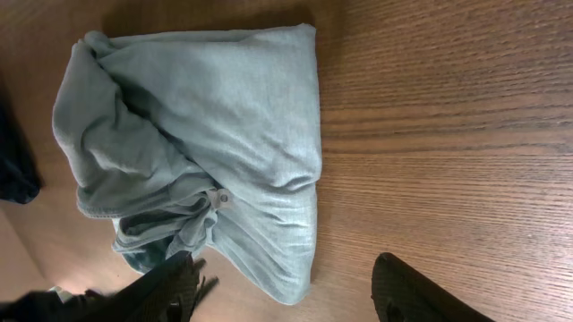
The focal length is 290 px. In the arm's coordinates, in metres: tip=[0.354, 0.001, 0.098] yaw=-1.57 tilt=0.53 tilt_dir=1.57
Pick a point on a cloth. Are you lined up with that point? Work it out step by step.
Cloth: at (188, 113)
Where the gripper would land: (373, 154)
Offset right in the picture ≈ -0.136 m
Offset up in the picture ≈ 0.011 m
Picture right, in the arm's axes = (cos(yaw), sin(yaw)) = (cos(-1.57), sin(-1.57)) = (0.001, -1.000)
Picture up, in the arm's axes = (-sin(yaw), cos(yaw)) = (1.000, 0.001)
Move = offset right * picture right + offset up * picture up = -0.136 * (0.001, -1.000) + 0.011 * (1.000, 0.001) = (0.011, 0.136) m
Goal = tip + move = (0.354, 0.001) + (0.011, 0.136) = (0.365, 0.137) m
Distance to move = sqrt(0.011^2 + 0.136^2) = 0.136 m
Lined up (within 0.02 m)? 0.136 >= 0.02, so no
